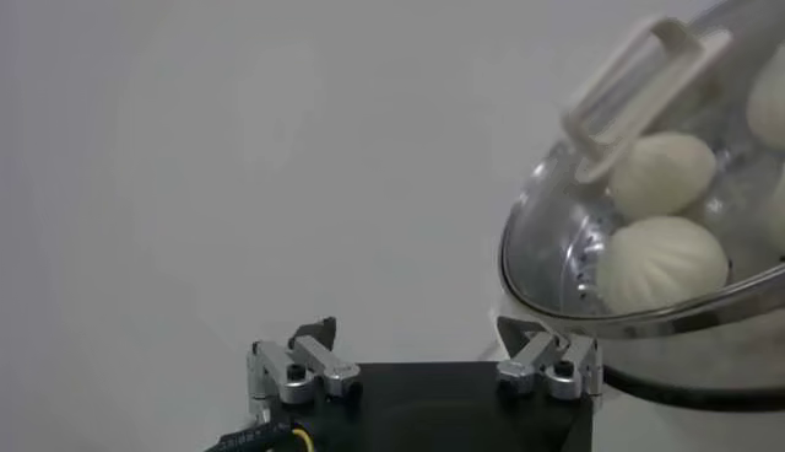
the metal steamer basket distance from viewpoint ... 17 centimetres
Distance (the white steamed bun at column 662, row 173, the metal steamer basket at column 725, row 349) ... 17 centimetres
